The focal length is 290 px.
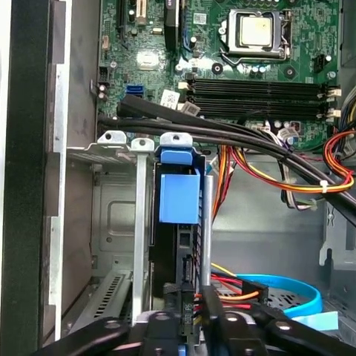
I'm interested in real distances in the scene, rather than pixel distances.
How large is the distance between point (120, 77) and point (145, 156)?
16.9cm

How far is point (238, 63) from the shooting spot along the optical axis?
299mm

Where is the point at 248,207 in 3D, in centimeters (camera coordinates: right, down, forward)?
(7.6, 3.2, 31.6)

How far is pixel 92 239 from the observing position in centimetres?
30.4

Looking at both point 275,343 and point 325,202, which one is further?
point 325,202

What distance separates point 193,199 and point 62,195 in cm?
6.7

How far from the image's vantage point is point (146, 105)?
0.23 meters

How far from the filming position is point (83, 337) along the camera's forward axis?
0.09 meters

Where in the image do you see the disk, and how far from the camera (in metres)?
[179,223], 0.160 metres

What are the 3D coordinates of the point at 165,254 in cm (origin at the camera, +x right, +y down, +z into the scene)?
(-0.7, 4.2, 16.0)

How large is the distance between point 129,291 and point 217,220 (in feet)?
0.39

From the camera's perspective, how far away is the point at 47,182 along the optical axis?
0.14 m

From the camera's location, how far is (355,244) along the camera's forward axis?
257 mm

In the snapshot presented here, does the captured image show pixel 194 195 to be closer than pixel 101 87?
Yes

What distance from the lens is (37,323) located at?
0.448ft

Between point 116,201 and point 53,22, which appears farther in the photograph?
point 116,201

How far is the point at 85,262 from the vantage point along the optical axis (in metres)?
0.27

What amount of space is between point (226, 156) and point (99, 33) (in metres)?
0.18
